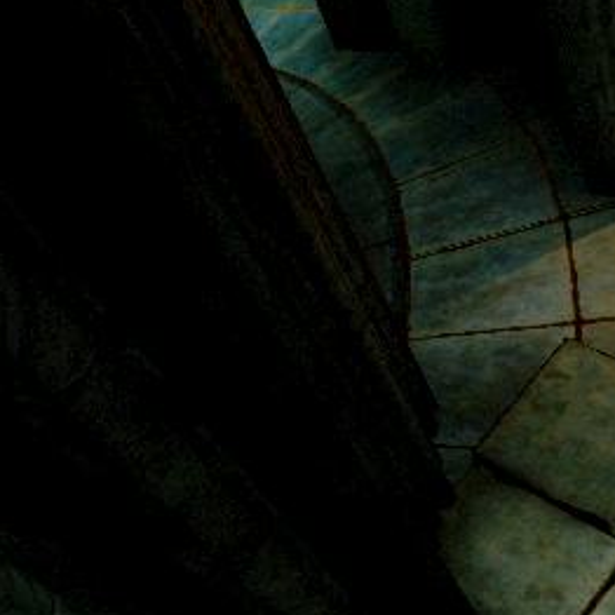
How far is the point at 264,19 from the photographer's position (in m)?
8.76

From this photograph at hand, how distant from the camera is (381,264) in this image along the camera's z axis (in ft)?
17.4

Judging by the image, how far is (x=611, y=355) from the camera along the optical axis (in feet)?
13.8

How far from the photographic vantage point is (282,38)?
8229 millimetres

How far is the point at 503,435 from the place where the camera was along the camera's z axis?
3919 millimetres

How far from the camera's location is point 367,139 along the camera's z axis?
6.35 meters

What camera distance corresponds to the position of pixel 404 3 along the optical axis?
20.6 ft

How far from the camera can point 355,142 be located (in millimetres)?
6392

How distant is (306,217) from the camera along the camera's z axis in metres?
2.62
